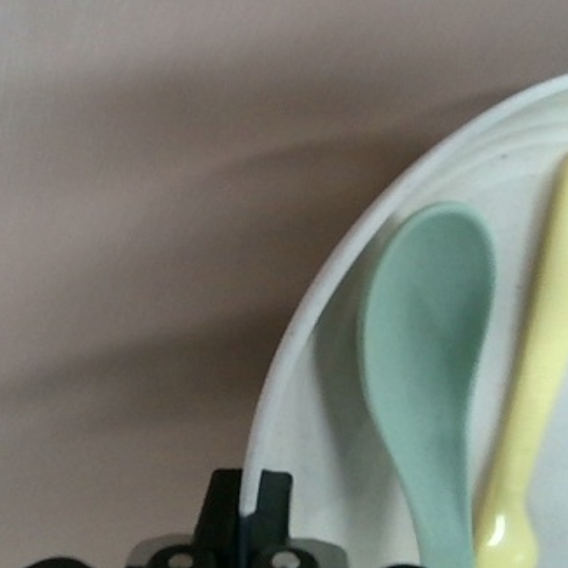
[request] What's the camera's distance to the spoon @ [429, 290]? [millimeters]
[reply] The spoon @ [429, 290] lies at roughly 174 millimeters from the camera.
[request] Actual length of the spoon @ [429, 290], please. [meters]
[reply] At its longest, the spoon @ [429, 290] measures roughly 0.083 meters.
